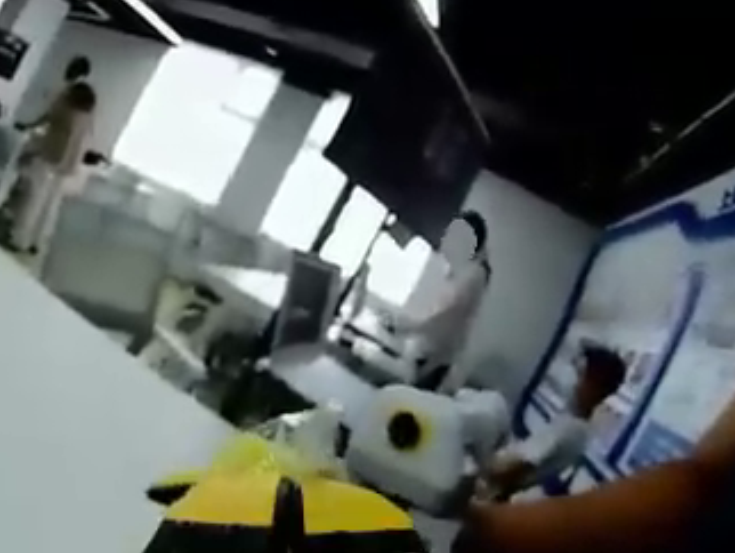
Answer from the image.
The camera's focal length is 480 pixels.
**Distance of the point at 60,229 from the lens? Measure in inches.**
49.0

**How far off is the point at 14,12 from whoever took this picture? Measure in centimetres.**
393.4

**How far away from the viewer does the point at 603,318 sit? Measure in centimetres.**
310.8

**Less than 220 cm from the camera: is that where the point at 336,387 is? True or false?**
true

